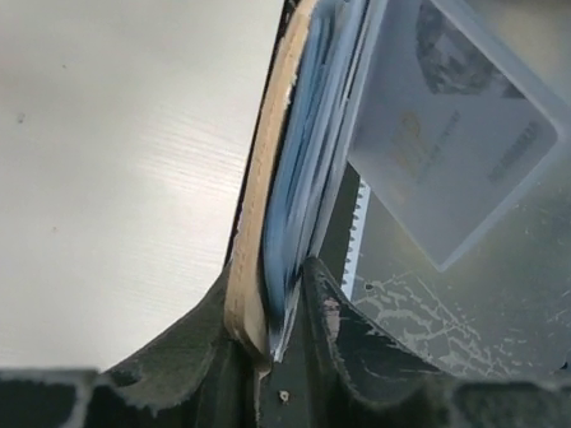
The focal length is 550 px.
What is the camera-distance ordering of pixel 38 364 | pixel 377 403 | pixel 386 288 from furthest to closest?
pixel 386 288
pixel 38 364
pixel 377 403

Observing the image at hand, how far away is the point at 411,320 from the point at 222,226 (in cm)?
21.8

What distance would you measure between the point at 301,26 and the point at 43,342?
1.311ft

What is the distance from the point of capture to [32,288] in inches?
16.66

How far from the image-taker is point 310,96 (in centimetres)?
9.9

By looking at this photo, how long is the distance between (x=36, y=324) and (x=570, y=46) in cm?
68.9

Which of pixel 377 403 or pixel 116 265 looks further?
pixel 116 265

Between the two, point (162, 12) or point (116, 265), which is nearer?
point (116, 265)

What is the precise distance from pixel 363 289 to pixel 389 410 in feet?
1.663

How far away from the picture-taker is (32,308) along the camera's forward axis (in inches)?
16.62

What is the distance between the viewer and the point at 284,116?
0.095m

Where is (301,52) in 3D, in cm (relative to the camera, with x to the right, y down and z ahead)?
(0.3, -2.8, 9.6)

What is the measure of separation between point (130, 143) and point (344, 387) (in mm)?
428

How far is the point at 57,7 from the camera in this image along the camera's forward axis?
44.7 centimetres

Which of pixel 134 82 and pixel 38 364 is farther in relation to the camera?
pixel 134 82

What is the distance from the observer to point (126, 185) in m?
0.459

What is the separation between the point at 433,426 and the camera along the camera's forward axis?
0.125ft

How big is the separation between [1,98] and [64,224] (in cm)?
10.9

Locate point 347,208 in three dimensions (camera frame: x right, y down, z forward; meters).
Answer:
(0.060, -0.006, 0.539)

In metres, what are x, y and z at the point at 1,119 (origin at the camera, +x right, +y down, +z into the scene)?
(-0.221, -0.074, 0.423)

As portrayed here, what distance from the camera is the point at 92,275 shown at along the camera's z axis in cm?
44.2

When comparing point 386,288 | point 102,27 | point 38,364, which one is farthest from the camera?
point 386,288

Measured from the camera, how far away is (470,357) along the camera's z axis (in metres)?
0.587
